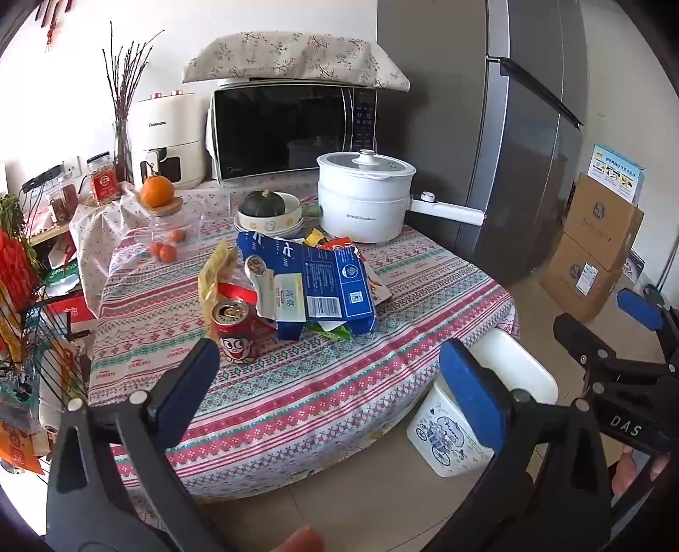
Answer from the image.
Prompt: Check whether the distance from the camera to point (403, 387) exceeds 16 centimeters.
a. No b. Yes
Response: b.

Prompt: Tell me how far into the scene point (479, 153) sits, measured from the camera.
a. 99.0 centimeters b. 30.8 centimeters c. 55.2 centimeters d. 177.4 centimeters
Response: c.

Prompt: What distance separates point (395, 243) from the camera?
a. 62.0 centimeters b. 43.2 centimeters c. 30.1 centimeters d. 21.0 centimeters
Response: a.

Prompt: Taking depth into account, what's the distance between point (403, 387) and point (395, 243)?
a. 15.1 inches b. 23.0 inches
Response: a.

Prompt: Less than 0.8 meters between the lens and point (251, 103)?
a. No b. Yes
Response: b.

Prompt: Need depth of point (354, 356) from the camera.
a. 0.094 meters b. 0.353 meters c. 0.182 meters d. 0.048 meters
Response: b.

